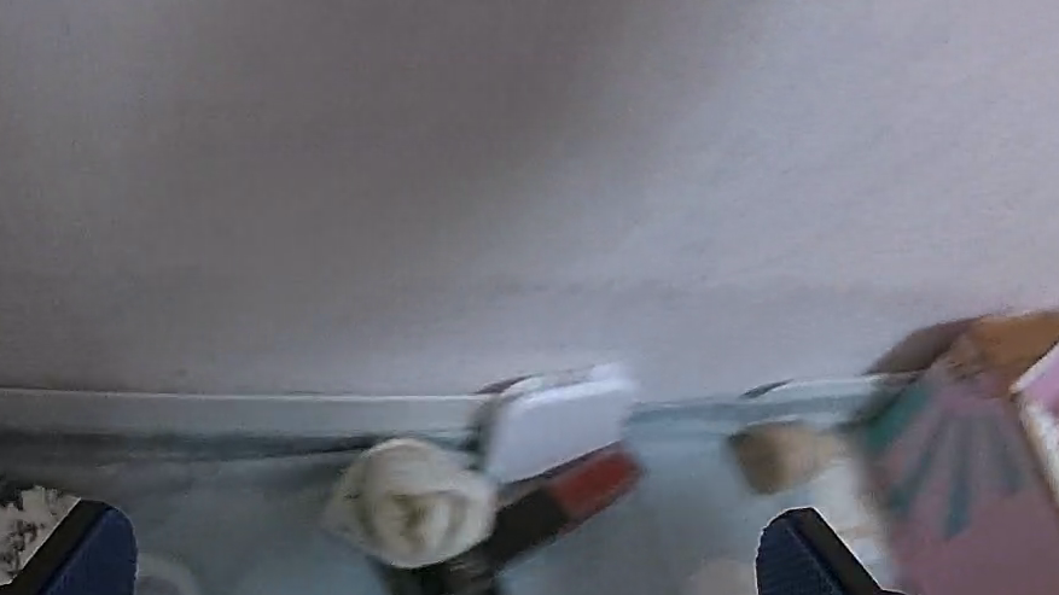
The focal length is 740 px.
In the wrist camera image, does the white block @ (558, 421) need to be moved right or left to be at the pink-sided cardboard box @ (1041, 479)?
Right.
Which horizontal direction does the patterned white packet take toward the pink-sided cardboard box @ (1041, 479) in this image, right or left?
Right.
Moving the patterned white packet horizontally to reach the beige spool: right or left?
Right.
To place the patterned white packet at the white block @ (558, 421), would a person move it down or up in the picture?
Up.
